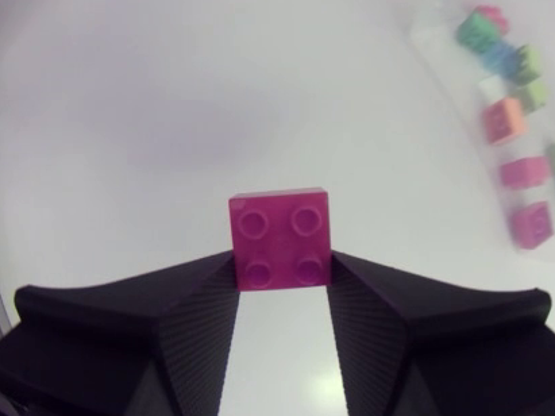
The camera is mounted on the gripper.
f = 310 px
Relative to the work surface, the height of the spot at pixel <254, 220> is eleven centimetres.
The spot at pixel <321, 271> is eleven centimetres above the work surface.
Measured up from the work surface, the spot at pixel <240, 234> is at eleven centimetres.
